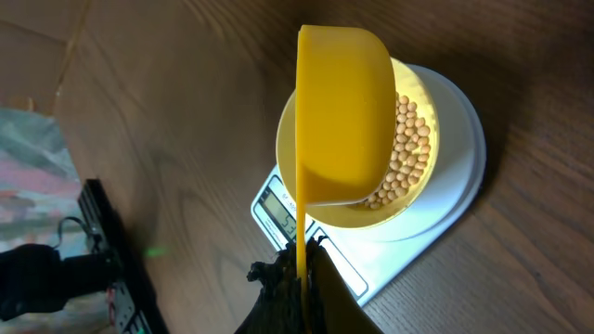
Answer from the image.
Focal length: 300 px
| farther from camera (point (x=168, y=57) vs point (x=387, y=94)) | Point (x=168, y=57) |
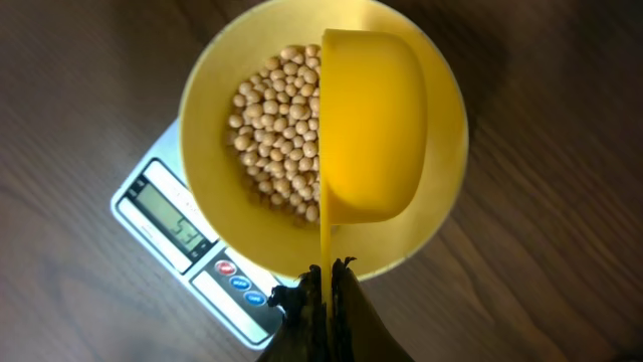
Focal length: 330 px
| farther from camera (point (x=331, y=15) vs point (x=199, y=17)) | Point (x=199, y=17) |
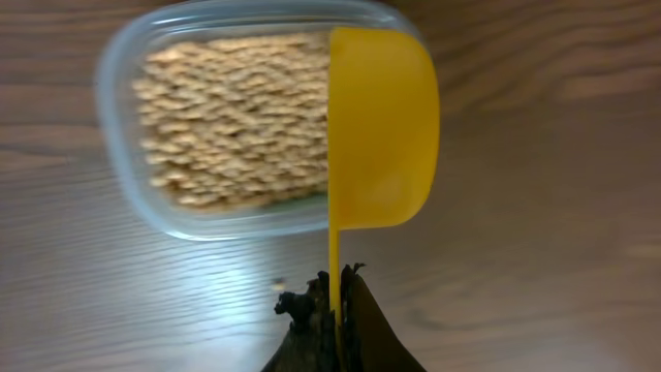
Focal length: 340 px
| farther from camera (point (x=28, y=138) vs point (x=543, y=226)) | Point (x=543, y=226) |
